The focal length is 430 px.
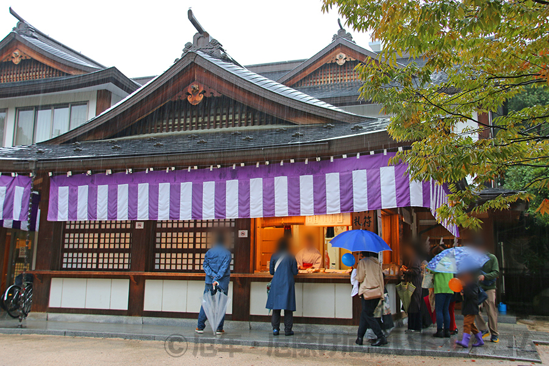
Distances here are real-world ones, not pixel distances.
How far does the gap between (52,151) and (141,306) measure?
5.27 m

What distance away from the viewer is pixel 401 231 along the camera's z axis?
13914mm

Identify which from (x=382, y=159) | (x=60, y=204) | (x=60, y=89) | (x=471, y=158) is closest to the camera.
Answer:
(x=471, y=158)

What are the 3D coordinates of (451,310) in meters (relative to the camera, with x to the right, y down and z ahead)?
(4.25, 3.07, 10.20)

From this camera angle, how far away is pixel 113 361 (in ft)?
23.9

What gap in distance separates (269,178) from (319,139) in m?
1.60

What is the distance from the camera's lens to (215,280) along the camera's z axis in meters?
9.56

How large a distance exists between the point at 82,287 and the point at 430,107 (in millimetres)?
10155

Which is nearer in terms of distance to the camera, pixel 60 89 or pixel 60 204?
pixel 60 204

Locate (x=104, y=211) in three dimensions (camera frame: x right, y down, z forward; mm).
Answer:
(-4494, 748, 11211)

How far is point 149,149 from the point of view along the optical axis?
11242 millimetres

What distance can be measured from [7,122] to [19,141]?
3.61 feet

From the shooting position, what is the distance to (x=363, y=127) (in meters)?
9.84

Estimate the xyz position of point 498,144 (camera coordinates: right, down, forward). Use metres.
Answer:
(3.27, -0.56, 6.20)

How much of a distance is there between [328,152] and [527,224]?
10641mm

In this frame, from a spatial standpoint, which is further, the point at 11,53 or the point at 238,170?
the point at 11,53

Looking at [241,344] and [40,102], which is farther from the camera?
[40,102]

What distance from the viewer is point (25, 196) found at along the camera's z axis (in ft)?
37.4

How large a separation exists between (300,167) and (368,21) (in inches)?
171

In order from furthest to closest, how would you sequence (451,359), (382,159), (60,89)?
1. (60,89)
2. (382,159)
3. (451,359)

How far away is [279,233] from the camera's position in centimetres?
1559

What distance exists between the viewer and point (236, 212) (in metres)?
10.3

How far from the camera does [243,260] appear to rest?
10820mm
